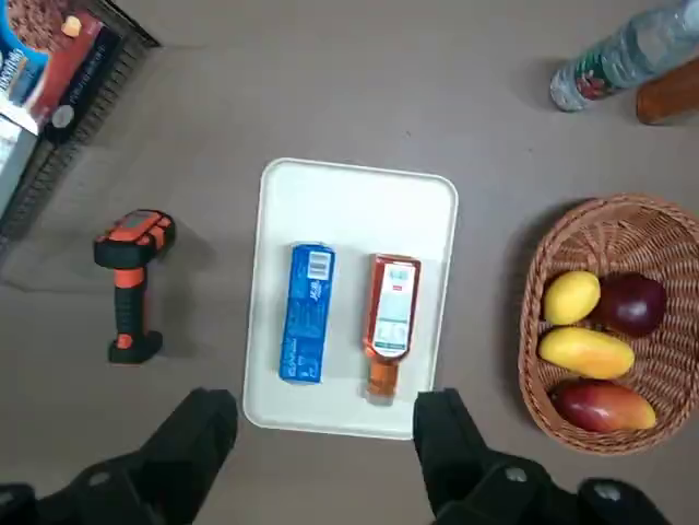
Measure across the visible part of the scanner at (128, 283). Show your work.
Physical size ≈ 19.5 cm
Edges: (119, 364), (137, 210)
Size in the image = √((137 - 119)² + (364 - 210)²) = 155 px
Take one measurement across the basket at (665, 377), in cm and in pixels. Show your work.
Physical size ≈ 34.2 cm
Edges: (608, 198), (608, 454)
Size in the image = 454 - 198 = 256 px
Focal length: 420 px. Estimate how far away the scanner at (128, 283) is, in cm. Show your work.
Distance from the camera = focal length · physical size / size in the image = 420 · 19.5 / 155 = 52.8 cm
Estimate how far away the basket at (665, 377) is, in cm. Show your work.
Distance from the camera = focal length · physical size / size in the image = 420 · 34.2 / 256 = 56.1 cm
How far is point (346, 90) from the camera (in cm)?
55.8
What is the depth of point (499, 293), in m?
0.59
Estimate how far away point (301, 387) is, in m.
0.60
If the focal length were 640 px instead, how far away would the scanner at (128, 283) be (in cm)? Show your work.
Distance from the camera = focal length · physical size / size in the image = 640 · 19.5 / 155 = 80.5 cm
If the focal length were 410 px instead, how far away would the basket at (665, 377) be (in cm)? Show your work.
Distance from the camera = focal length · physical size / size in the image = 410 · 34.2 / 256 = 54.8 cm
